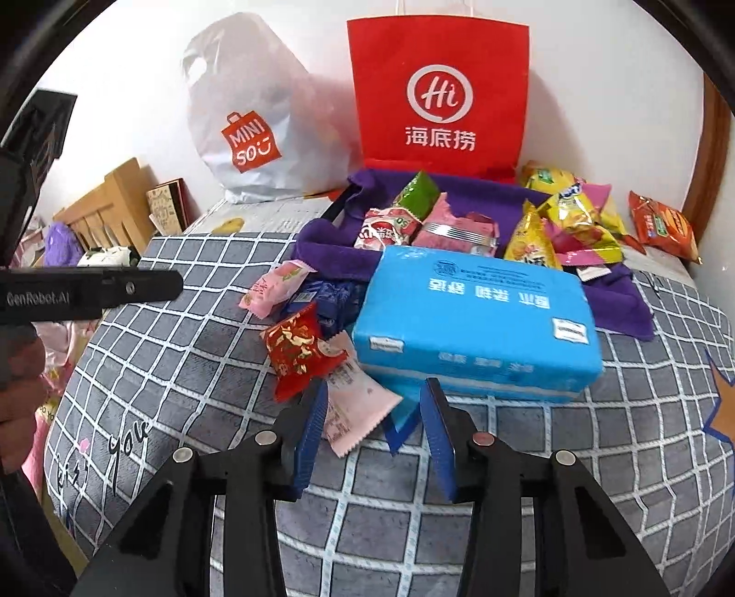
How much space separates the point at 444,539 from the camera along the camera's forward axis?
11.4 centimetres

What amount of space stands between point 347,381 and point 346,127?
0.39 m

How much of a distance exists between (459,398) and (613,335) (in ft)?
0.56

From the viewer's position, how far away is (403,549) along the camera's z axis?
112mm

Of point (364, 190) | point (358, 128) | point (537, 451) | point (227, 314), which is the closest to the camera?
point (537, 451)

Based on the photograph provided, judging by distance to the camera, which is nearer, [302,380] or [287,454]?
[287,454]

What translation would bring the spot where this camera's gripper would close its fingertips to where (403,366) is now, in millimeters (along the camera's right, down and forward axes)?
(17, -5, 36)

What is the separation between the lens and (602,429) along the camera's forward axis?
0.14m

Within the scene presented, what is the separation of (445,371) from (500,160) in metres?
0.31

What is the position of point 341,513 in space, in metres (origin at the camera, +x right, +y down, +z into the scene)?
(-0.018, 0.113, 0.130)

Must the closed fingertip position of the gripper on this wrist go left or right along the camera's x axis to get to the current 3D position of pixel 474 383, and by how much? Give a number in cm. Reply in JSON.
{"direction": "right", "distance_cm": 6.1}

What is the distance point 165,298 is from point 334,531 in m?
0.16

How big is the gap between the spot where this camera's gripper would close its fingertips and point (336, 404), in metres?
0.05

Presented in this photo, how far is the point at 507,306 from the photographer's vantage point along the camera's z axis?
0.501 feet

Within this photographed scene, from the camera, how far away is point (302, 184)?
38.7 cm

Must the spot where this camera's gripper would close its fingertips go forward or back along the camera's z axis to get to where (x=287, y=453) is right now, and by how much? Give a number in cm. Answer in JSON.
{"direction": "back", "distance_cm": 5.9}

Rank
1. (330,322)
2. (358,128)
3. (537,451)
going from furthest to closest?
(358,128), (330,322), (537,451)

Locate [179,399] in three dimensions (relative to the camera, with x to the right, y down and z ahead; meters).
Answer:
(-0.157, 0.070, 0.182)

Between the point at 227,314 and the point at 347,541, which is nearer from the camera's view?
the point at 347,541

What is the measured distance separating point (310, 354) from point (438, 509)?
0.405 ft

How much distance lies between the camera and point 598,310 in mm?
190

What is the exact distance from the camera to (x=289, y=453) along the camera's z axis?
0.07 m

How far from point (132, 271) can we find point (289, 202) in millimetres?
323

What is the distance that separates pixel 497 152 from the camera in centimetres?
30.1

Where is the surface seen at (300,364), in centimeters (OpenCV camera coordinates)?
(-4.6, 3.3, 17.5)

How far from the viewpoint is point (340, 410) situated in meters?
0.16

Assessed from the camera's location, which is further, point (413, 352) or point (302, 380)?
point (302, 380)
